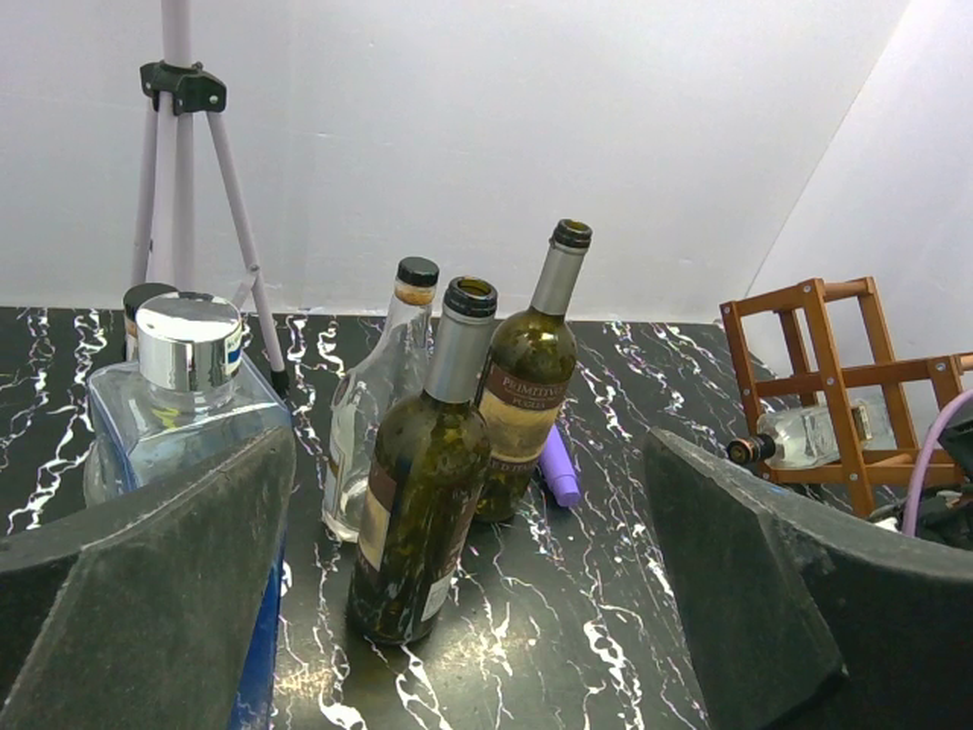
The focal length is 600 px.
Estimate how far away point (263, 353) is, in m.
0.71
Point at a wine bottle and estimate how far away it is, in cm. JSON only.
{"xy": [431, 460], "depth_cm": 35.3}
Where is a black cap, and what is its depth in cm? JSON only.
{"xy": [472, 297], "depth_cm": 31.2}
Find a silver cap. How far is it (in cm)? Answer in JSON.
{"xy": [190, 333], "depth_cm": 20.2}
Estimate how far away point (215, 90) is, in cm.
45.8
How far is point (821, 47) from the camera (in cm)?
83.7
